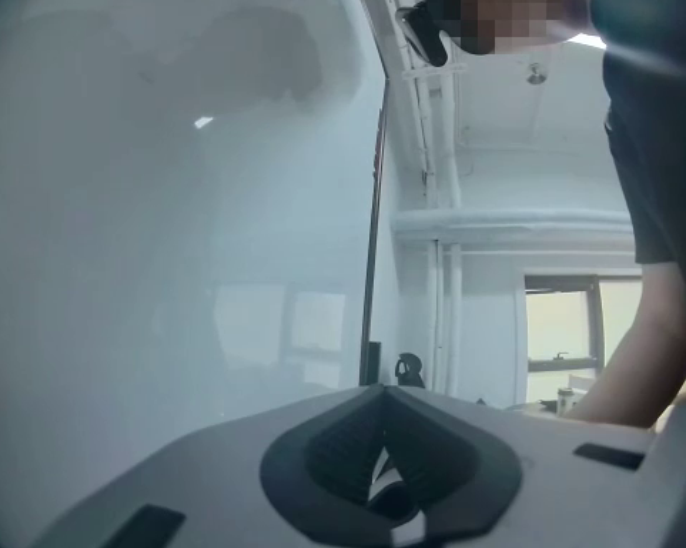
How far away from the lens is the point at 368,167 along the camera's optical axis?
0.952ft

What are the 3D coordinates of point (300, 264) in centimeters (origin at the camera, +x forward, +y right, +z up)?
(16.5, -3.3, 0.7)

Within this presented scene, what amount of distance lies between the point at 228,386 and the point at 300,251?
0.101m

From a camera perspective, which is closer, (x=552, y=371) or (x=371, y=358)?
(x=371, y=358)

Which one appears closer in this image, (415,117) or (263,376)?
(263,376)

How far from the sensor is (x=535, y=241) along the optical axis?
150.0 centimetres

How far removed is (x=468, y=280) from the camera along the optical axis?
173.7cm

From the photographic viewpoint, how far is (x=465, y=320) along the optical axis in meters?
1.652

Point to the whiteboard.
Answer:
(141,199)

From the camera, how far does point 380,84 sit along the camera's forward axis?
352 millimetres

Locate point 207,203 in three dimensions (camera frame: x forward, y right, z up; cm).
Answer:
(9.7, -6.6, 3.4)

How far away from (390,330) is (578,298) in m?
2.043

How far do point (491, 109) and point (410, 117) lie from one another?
894 millimetres

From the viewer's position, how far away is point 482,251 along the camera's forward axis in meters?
1.734

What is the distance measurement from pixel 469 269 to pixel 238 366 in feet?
6.722

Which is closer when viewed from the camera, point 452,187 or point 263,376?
point 263,376

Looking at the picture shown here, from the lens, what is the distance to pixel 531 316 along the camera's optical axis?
1548 millimetres

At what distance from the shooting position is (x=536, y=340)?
1.479 m
